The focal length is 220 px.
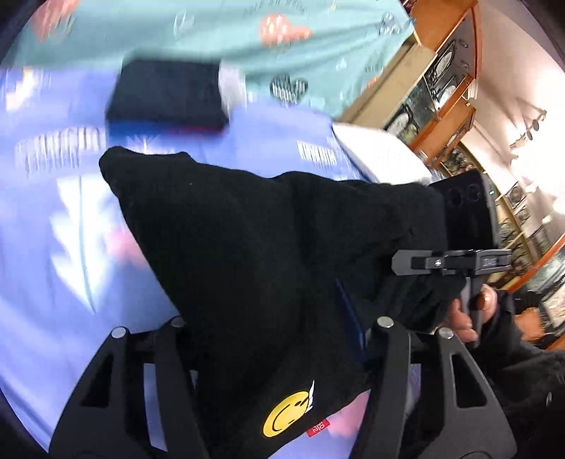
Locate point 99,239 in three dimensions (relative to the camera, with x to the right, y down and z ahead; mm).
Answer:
(-211, 17, 185)

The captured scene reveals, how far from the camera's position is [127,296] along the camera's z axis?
17.7cm

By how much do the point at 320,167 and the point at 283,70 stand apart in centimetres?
32.6

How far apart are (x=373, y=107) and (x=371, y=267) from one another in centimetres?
103.1

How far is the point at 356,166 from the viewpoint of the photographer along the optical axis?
72.5cm

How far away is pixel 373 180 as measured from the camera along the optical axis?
2.173ft

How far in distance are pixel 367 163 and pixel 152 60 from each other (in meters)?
0.662

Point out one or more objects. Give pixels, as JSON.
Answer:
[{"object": "blue printed bedsheet", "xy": [46, 247]}, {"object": "black pants", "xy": [254, 240]}, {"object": "teal blanket", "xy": [211, 31]}]

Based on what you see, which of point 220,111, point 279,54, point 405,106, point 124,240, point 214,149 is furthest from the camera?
point 405,106

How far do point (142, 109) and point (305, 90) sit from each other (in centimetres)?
59.9

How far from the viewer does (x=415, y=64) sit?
65.8 centimetres

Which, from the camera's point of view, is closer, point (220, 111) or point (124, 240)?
point (124, 240)

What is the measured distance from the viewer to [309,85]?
0.642m

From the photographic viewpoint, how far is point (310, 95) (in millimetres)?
682

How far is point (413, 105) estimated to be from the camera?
138.4 cm

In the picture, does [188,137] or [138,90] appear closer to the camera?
[138,90]

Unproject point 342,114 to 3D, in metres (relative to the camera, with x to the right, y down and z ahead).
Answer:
(0.271, -0.501, 0.865)

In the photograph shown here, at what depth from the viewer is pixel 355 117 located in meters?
0.949
